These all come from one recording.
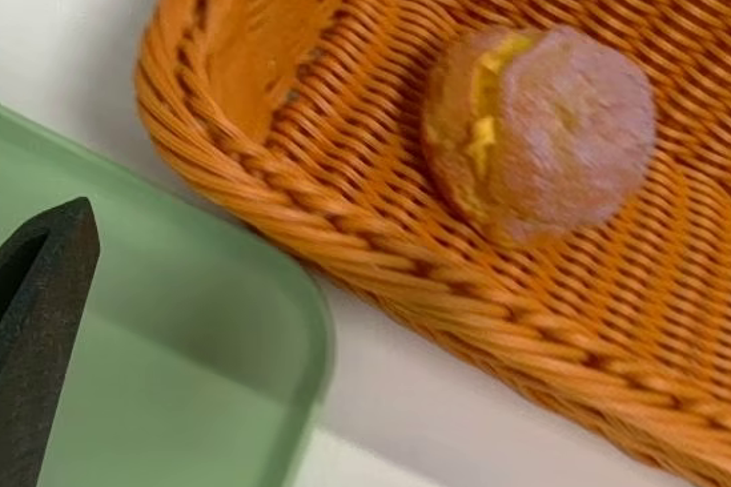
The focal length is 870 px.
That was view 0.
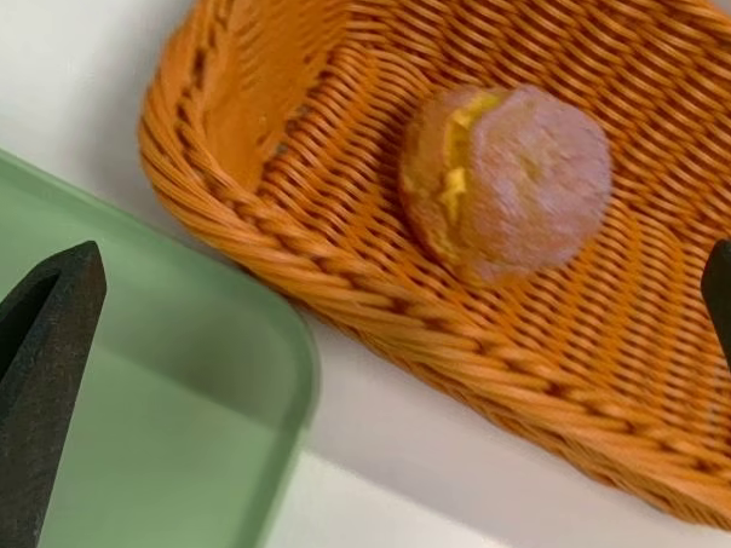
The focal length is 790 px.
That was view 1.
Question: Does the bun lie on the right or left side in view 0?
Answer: right

